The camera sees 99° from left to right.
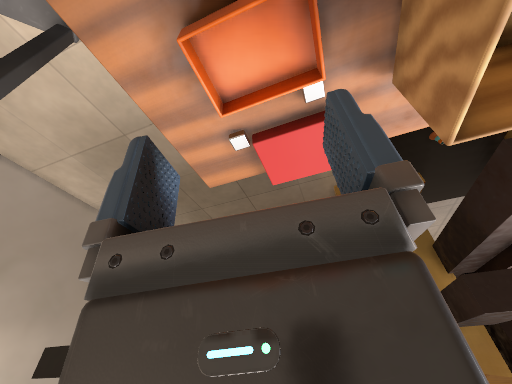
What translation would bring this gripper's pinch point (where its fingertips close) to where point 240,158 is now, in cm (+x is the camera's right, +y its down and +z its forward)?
(-1.2, -1.4, 15.8)

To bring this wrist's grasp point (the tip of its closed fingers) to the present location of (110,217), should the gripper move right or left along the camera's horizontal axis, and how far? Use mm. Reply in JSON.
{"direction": "left", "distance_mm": 51}

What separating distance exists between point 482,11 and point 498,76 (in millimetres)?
101

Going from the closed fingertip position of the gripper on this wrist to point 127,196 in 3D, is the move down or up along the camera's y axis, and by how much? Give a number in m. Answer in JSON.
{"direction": "down", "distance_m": 0.032}

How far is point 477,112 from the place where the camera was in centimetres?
15.4

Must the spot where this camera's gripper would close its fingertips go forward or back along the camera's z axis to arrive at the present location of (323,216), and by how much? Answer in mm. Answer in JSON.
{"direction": "back", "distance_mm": 63}

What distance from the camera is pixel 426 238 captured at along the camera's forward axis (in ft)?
4.24

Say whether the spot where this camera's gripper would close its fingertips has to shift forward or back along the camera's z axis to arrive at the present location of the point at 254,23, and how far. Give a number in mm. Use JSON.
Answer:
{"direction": "forward", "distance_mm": 41}

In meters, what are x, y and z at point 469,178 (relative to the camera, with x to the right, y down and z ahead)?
(1.486, -0.094, 1.527)

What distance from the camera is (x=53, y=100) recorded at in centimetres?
103.1

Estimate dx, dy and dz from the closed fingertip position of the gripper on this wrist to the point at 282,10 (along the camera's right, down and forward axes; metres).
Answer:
(0.028, -0.106, 0.036)

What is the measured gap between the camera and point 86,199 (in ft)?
5.36

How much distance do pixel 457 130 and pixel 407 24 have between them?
0.09 metres

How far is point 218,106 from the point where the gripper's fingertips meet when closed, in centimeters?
9.5

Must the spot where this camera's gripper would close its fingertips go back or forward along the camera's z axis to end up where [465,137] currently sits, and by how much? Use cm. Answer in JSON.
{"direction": "forward", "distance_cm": 1.9}

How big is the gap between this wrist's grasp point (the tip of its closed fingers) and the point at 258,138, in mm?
123

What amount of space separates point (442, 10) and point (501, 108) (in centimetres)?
8.1

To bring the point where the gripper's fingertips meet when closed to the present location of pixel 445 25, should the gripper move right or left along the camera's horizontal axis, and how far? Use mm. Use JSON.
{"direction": "right", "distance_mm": 116}

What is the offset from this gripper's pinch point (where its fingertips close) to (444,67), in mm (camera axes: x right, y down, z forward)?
(123, -46, 6)

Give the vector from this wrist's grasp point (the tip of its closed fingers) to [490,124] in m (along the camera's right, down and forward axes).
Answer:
(0.163, -0.015, 0.017)
